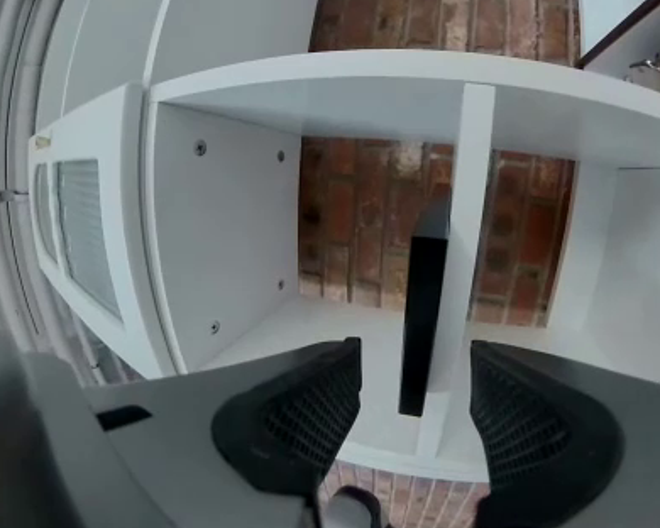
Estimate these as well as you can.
**Is the spot at pixel (246,327) at a shallower depth than the spot at pixel (417,60)? (yes/no)**
No

**Say the depth of the spot at pixel (259,283).**
35.7 centimeters

**Tell me how far into the scene the spot at pixel (469,55) sits, measured from the camera.**
7.7 centimeters

**Is the spot at pixel (539,281) in excess of 16 centimeters from the lens? (yes/no)**
Yes

**Compute the norm of the vector from the spot at pixel (555,217) to the spot at pixel (469,55).**
37.9 centimeters

**Which is farther from the spot the photo was taken from, the spot at pixel (555,217) or the spot at pixel (400,410)?**
The spot at pixel (555,217)

